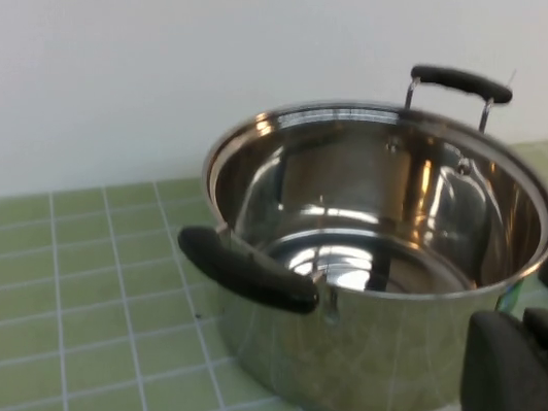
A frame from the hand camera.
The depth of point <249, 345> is 44.4 cm.
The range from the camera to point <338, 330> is 37.6 cm.
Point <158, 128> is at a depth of 63.6 cm.
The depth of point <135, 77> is 59.6 cm.
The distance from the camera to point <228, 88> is 62.3 cm.
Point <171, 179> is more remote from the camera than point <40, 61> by 11.6 cm.
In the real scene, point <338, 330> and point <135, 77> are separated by 34.2 cm, point to point.
